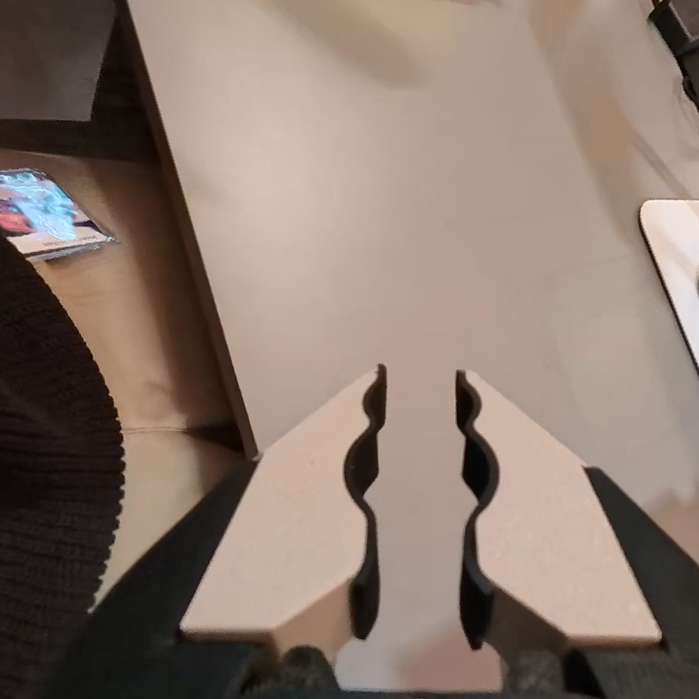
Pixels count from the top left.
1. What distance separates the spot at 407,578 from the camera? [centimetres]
22.0 cm.
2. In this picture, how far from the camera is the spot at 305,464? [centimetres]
That's 9.3 cm.
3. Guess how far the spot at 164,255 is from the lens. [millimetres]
Somewhere near 320 mm.
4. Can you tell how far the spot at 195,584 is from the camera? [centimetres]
7.0 cm, roughly.
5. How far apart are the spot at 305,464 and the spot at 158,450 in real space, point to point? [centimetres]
Straight line: 20.7 cm.
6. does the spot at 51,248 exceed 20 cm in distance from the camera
Yes
